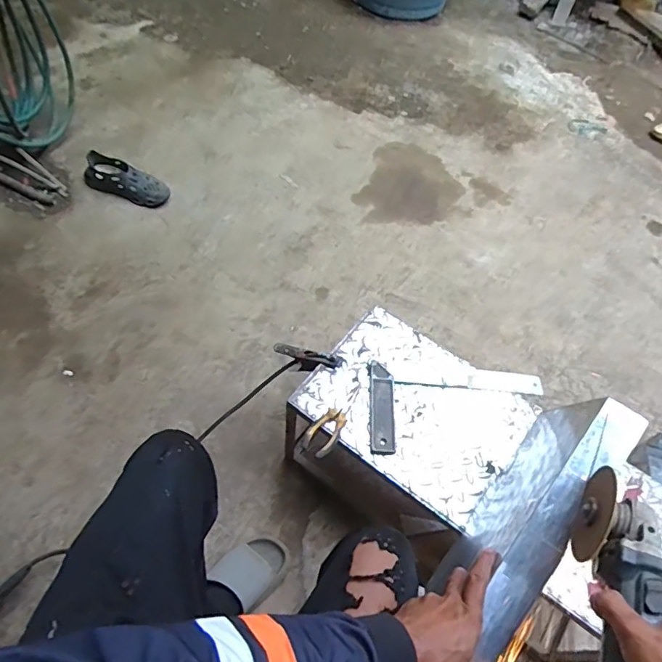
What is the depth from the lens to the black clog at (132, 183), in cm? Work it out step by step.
Edge pixels: (86, 167), (169, 197)
Real size across the line of sight ≈ 26.8 cm
Apparent size = √((169 − 86)² + (197 − 167)²) = 88 px
Focal length ≈ 480 px
Depth = focal length × real size / apparent size = 480 × 26.8 / 88 = 146.2 cm
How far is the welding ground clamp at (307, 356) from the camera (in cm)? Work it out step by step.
Edge pixels: (273, 349), (340, 365)
Real size across the line of sight ≈ 14.2 cm
Apparent size = √((340 − 273)² + (365 − 349)²) = 69 px
Depth = focal length × real size / apparent size = 480 × 14.2 / 69 = 98.8 cm
